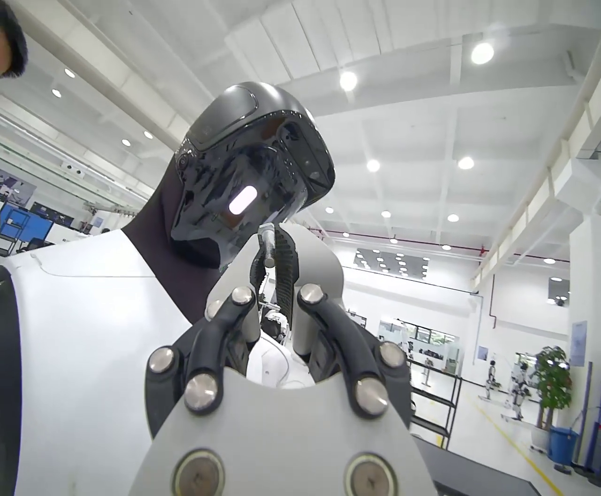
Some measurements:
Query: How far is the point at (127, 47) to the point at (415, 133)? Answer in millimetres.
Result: 5914 mm.
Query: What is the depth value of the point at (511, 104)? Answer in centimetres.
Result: 347.7 cm.
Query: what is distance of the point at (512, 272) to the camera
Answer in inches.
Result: 232.7 in.
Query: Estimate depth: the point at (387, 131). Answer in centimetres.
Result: 464.6 cm.
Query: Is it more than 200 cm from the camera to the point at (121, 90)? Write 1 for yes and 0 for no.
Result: 1
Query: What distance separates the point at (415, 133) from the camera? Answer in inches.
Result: 176.7 in.
